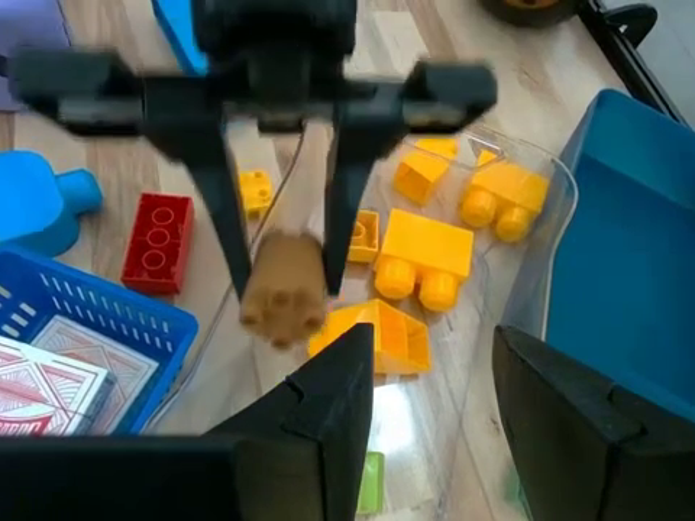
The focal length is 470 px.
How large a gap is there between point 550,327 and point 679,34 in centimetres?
273.9

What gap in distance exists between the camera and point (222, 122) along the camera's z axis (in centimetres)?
18.6

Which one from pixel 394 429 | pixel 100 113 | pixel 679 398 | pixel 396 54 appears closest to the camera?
pixel 100 113

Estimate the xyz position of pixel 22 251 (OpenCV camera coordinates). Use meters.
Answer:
(-0.170, -0.005, 0.262)

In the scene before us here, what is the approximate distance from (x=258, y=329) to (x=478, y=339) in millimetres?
206

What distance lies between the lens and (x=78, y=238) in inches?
13.00

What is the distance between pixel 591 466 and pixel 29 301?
1.011 ft

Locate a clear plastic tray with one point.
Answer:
[514, 154]

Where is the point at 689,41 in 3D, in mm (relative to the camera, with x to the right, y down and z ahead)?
(1754, -1126, 2240)

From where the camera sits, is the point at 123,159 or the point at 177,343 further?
the point at 123,159

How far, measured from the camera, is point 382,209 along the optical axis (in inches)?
14.97

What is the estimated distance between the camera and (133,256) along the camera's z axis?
12.16 inches

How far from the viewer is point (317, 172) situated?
0.39 meters

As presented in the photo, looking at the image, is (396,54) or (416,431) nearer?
(416,431)

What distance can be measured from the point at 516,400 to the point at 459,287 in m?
0.28

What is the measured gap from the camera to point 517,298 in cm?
33.2

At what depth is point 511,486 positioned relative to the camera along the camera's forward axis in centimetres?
29.4

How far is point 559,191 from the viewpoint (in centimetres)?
33.8
